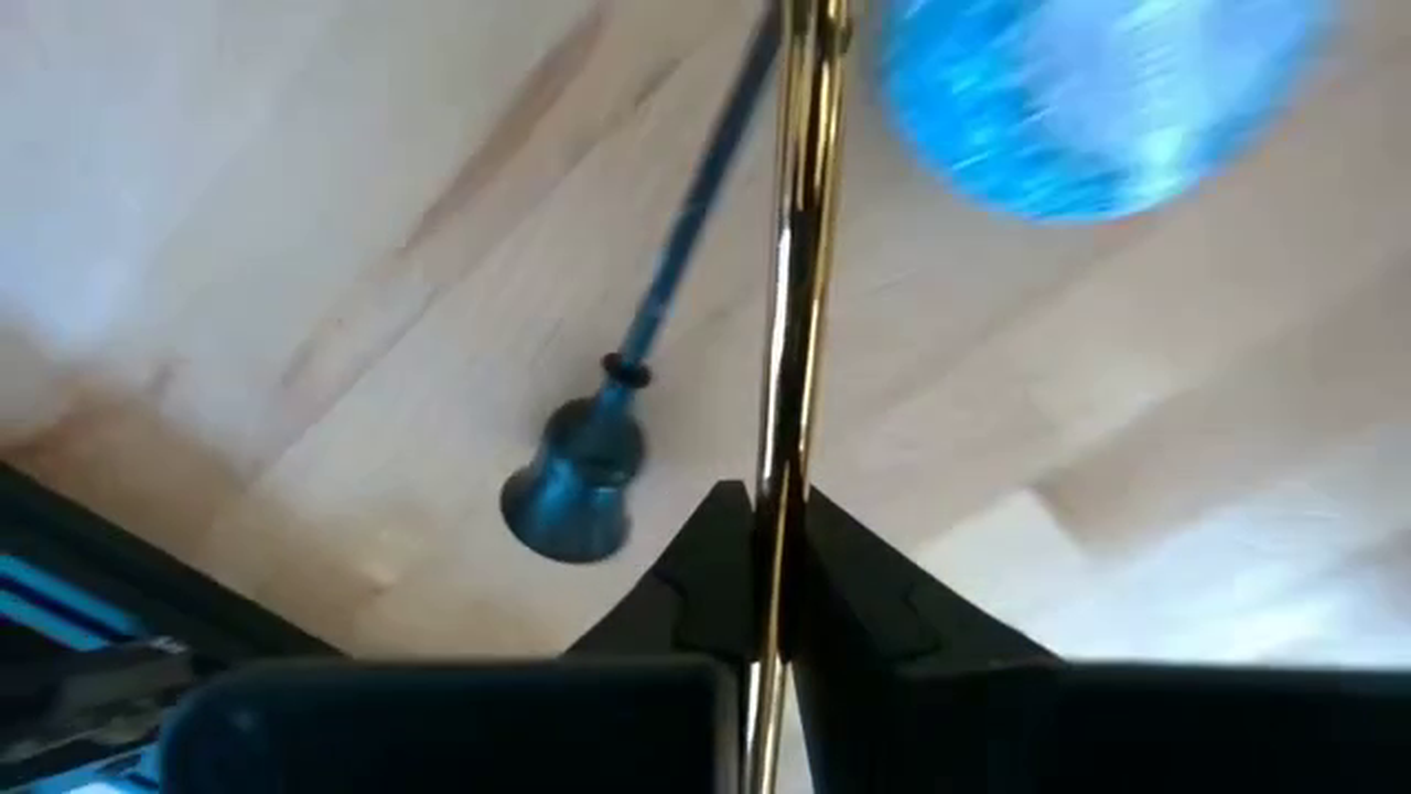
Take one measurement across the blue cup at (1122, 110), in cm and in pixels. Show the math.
Real size ≈ 5.9 cm
Opposite edges: (889, 110), (1275, 110)
Size in the image = 1275 − 889 = 386 px
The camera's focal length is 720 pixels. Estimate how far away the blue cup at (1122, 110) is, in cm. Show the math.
Depth = focal length × real size / size in the image = 720 × 5.9 / 386 = 11.0 cm
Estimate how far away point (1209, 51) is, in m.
0.104
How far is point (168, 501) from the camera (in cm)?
18.5
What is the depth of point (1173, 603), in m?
0.223
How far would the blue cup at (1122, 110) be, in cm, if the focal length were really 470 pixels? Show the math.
Depth = focal length × real size / size in the image = 470 × 5.9 / 386 = 7.2 cm
